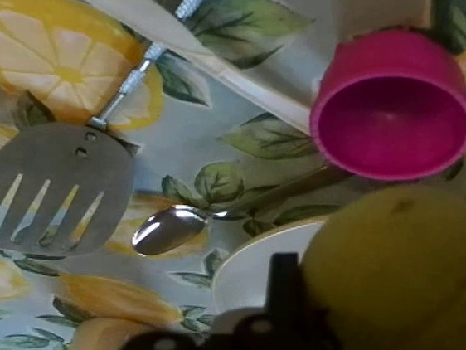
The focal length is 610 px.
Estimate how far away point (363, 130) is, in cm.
24.4
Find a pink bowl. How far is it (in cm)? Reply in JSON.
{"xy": [390, 119], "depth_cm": 24.3}
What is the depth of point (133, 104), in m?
0.270
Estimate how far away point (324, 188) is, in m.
0.307
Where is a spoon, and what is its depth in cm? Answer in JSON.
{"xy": [177, 223], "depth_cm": 33.1}
